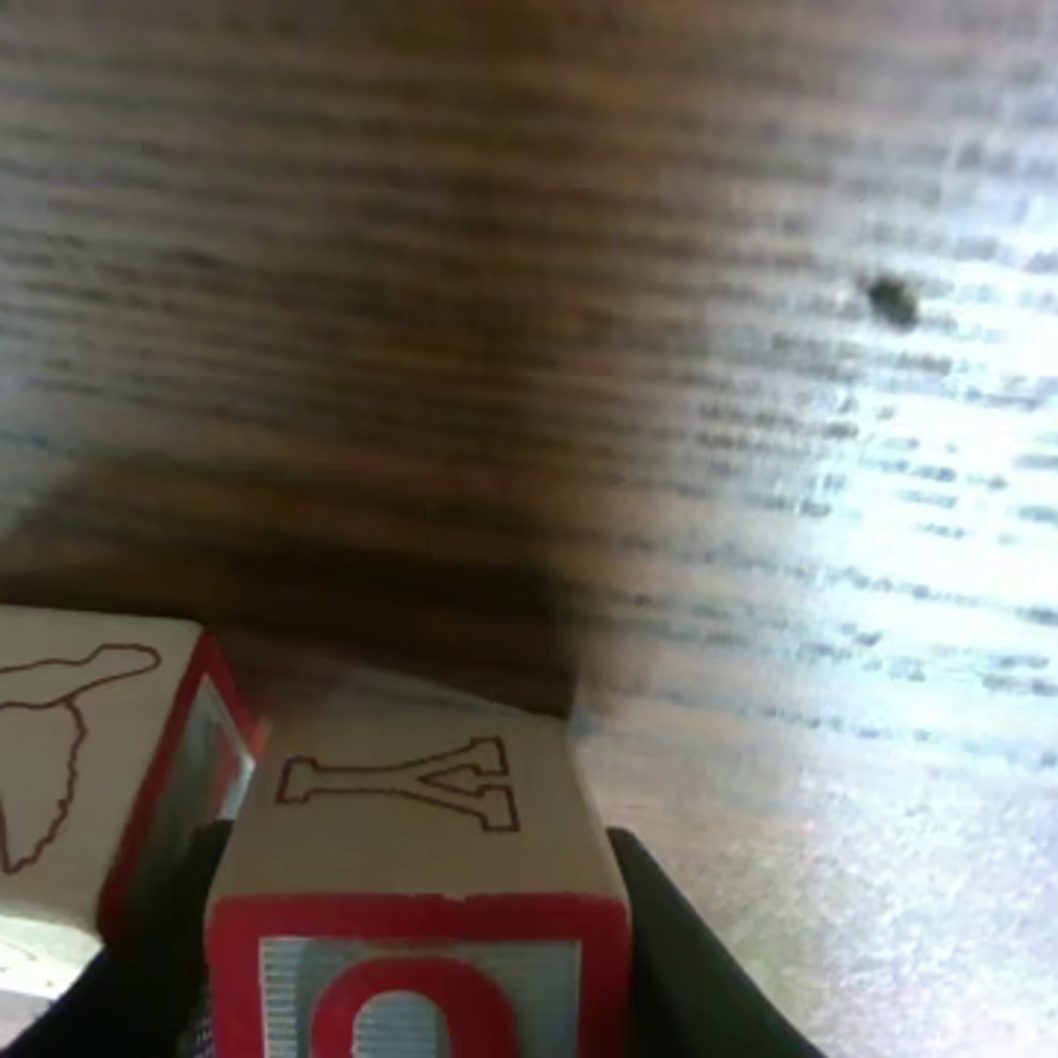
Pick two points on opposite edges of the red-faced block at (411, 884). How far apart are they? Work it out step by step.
Actual size ≈ 3.0 cm
Edges: (216, 884), (621, 884)
Size in pixels = 621 - 216 = 405 px
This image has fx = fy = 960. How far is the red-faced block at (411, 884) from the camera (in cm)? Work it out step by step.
Distance = focal length * actual size / size in pixels = 960 * 3.0 / 405 = 7.1 cm
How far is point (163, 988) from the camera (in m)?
0.063
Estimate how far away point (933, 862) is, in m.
0.104
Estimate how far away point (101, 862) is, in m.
0.077
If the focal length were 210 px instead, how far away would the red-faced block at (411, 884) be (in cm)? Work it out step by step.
Distance = focal length * actual size / size in pixels = 210 * 3.0 / 405 = 1.6 cm
